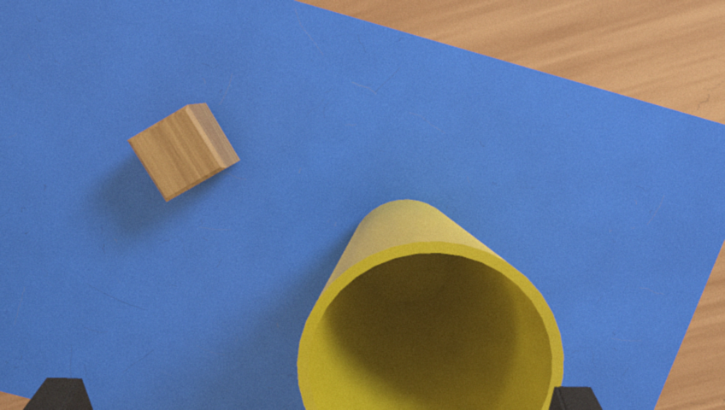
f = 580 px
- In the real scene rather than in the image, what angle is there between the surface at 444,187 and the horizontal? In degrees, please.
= 0
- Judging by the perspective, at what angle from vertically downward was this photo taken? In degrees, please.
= 11
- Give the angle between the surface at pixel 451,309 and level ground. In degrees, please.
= 84
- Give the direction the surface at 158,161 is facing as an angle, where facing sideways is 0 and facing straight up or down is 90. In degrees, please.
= 90
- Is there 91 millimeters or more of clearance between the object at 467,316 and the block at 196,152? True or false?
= false
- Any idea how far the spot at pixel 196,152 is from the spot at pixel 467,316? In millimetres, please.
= 121
